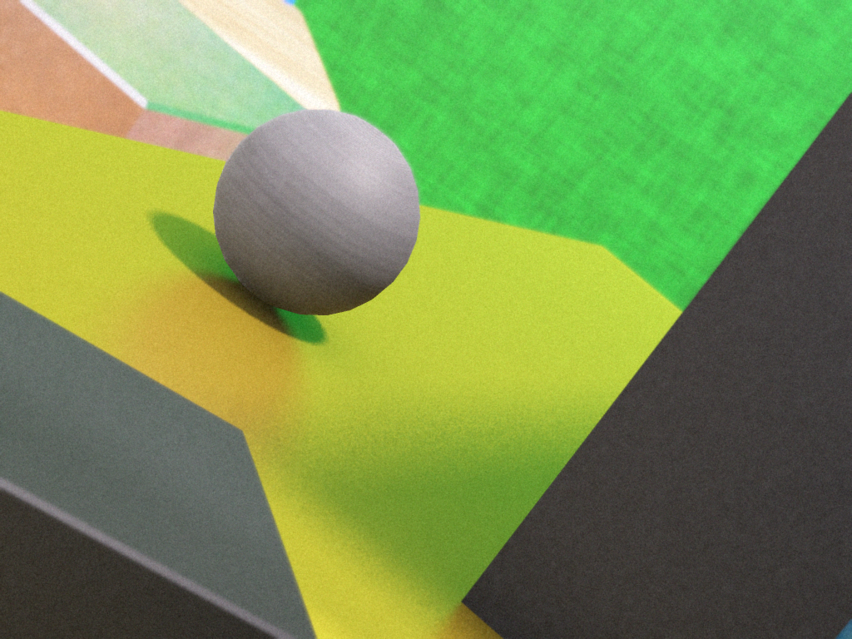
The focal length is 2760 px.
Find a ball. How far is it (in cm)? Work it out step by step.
Position in the image: (316, 211)
Opposite edges: (213, 212), (419, 212)
Size in the image = 419 - 213 = 206 px
True size ≈ 4.2 cm
Distance = focal length × true size / size in the image = 2760 × 4.2 / 206 = 56.3 cm
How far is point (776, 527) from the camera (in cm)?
46.3
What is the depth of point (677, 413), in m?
0.47
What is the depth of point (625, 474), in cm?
47.2
